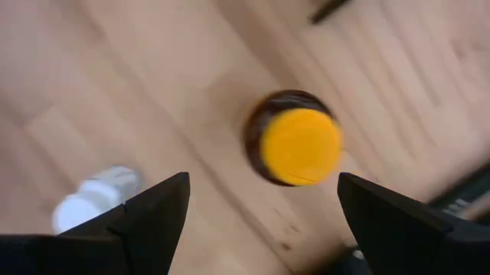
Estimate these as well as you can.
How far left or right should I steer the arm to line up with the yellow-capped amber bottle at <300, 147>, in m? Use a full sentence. The lateral offset of the yellow-capped amber bottle at <300, 147> from the gripper fingertips is 0.022 metres right.
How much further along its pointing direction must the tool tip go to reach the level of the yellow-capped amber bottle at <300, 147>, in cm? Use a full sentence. To be level with the yellow-capped amber bottle at <300, 147>, the gripper must still advance 3.6 centimetres.
